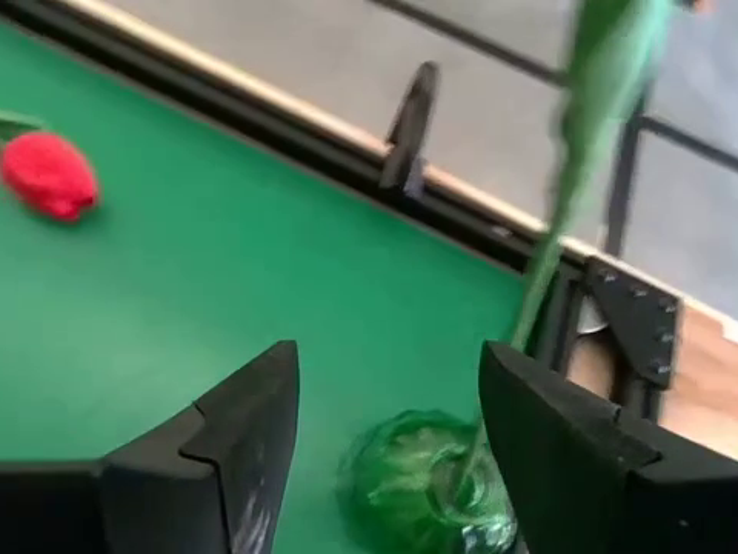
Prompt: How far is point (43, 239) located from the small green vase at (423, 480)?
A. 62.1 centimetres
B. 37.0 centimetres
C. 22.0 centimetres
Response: C

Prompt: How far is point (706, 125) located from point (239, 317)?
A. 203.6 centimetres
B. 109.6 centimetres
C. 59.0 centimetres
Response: A

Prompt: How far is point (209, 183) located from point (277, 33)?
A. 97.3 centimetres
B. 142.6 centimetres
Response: B

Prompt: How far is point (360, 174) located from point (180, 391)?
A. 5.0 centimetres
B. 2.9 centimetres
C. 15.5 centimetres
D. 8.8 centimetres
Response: C

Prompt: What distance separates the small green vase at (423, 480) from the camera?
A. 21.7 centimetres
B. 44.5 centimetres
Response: A

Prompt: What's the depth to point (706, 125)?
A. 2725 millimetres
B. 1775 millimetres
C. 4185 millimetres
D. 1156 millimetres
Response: B

